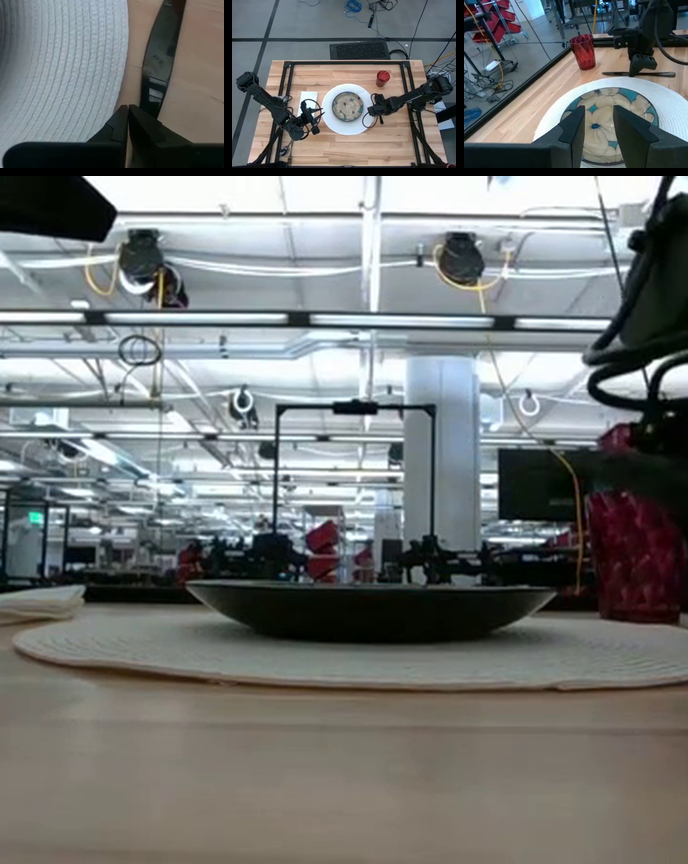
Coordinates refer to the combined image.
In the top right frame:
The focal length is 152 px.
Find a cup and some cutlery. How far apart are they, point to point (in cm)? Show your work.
Cup: pixel (583, 50), depth ≈ 54.1 cm
Cutlery: pixel (640, 74), depth ≈ 48.4 cm
Gap across the image ≈ 20.3 cm
Depth gap = 54.1 - 48.4 = 5.7 cm
Straight-line distance = √(gap across the image² + depth gap²) = √(20.3² + 5.7²) = 21.1 cm
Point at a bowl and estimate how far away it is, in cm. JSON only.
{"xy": [599, 125], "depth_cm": 34.4}
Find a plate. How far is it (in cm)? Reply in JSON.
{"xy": [639, 104], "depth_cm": 35.6}
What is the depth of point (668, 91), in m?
0.390
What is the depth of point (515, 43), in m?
4.201
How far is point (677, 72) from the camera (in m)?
0.454
